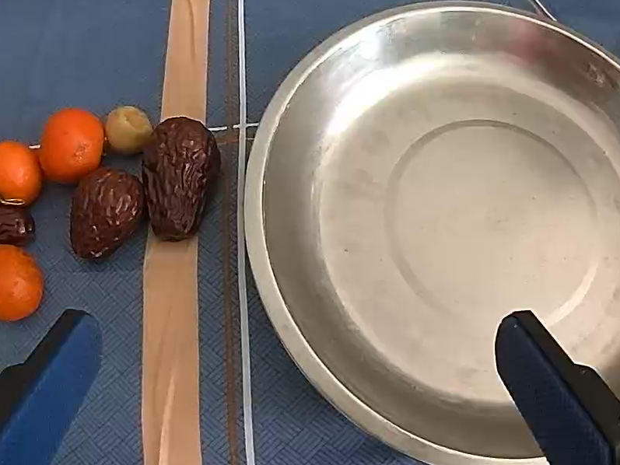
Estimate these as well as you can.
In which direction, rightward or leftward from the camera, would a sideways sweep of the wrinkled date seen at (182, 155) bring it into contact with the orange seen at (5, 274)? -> Leftward
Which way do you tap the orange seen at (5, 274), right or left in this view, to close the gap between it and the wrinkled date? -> Right
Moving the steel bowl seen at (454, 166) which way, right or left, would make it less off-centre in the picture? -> Left
